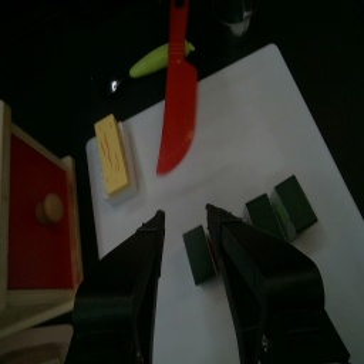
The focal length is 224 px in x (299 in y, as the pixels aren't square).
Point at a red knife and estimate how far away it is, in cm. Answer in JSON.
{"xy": [178, 101], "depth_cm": 30.9}
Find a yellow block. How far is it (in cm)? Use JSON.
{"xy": [111, 155], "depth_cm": 27.8}
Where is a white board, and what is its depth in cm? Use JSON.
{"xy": [270, 130], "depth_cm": 27.4}
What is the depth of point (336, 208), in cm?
23.8
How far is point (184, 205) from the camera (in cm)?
27.4
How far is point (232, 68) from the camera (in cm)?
30.6
